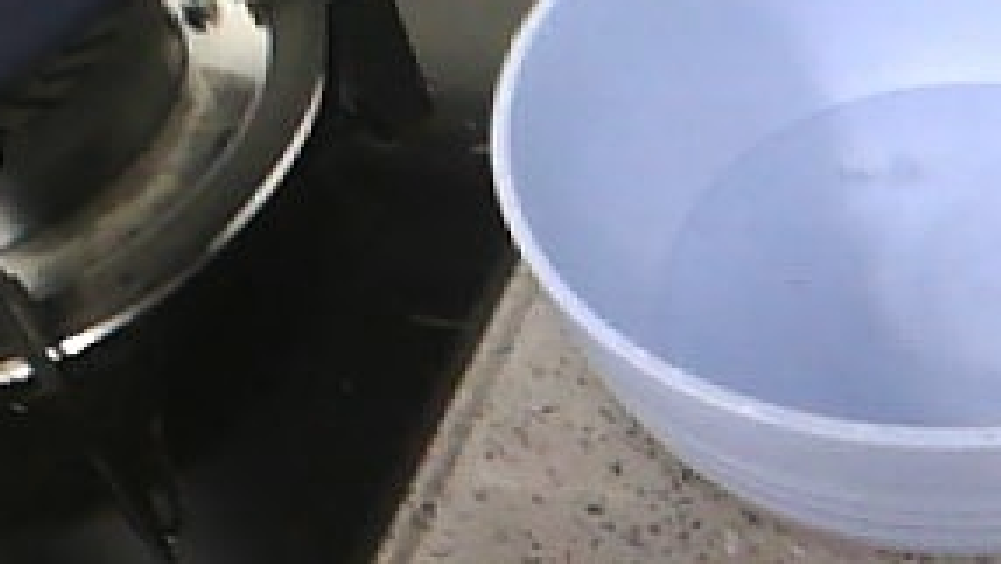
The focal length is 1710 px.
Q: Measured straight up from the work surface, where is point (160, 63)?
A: Roughly 1.0 inches.
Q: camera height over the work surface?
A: Roughly 10.2 inches.
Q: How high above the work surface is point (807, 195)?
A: Roughly 0.8 inches.
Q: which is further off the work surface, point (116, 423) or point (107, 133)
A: Point (107, 133).
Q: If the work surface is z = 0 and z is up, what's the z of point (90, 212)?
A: Roughly 0.6 inches.
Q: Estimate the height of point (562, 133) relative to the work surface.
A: Roughly 2.3 inches.
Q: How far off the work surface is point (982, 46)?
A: Roughly 1.5 inches.
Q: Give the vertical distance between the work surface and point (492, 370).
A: Roughly 0.0 inches.
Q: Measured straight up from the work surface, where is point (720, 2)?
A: Roughly 2.1 inches.
